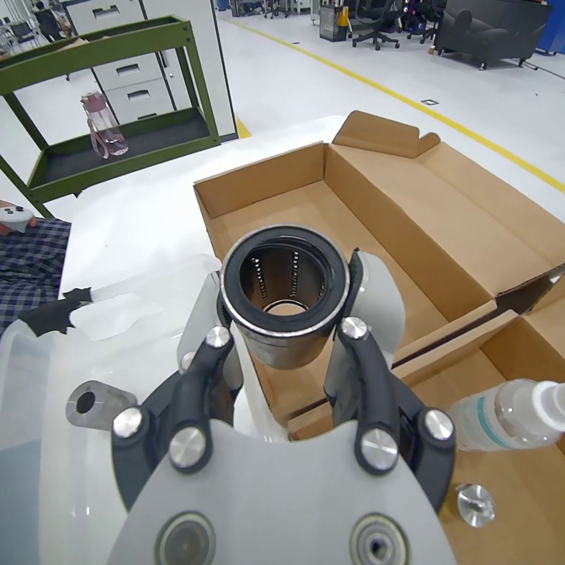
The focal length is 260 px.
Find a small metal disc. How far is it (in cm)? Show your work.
Pixel: (475, 504)
Edges: (472, 484), (478, 527)
Apparent size = √((478 − 472)² + (527 − 484)²) = 43 px
True size ≈ 2.6 cm
Distance from the camera = focal length × true size / apparent size = 260 × 2.6 / 43 = 15.7 cm
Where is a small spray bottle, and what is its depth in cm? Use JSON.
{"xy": [518, 414], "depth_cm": 13.4}
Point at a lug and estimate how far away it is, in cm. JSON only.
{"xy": [94, 403], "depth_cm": 22.4}
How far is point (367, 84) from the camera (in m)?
2.405
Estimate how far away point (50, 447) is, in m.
0.237
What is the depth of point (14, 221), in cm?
50.4
